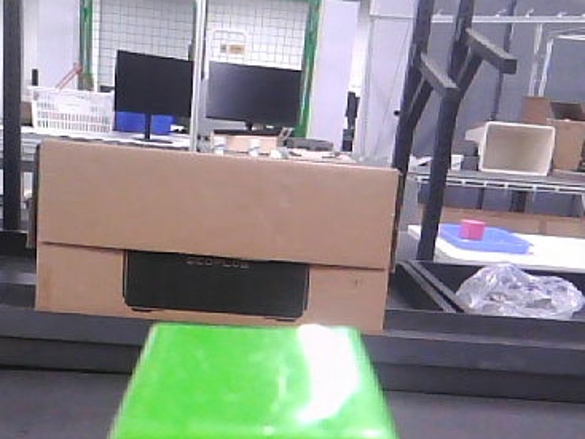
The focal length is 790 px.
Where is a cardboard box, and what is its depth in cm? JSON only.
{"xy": [149, 232], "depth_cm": 99.3}
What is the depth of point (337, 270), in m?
1.02
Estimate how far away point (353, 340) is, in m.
0.11
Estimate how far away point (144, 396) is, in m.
0.10
